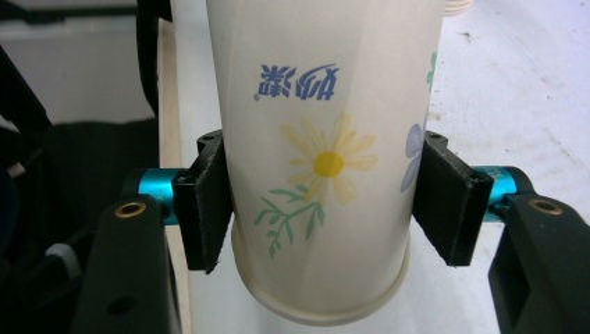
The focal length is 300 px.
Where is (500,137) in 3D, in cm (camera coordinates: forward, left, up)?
(21.5, -14.7, 2.1)

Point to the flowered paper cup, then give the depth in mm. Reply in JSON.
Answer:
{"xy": [327, 152], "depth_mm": 74}

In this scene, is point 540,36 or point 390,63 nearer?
point 390,63

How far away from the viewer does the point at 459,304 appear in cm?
15.6

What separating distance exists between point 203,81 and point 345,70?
18.8cm

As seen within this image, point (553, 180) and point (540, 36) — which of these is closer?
point (553, 180)

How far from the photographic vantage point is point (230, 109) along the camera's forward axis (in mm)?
78

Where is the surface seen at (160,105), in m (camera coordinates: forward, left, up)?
(0.217, 0.096, 0.044)

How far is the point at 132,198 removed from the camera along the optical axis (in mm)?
74

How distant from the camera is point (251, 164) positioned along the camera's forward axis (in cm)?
8.0

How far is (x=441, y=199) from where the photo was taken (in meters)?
0.086

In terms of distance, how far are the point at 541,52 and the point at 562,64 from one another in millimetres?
20

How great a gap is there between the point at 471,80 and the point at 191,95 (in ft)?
0.727

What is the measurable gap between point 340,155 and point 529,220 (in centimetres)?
4.2

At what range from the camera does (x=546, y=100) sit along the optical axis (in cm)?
23.6

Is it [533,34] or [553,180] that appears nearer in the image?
[553,180]

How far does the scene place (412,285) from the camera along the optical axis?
6.29 inches

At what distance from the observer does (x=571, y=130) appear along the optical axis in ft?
0.727
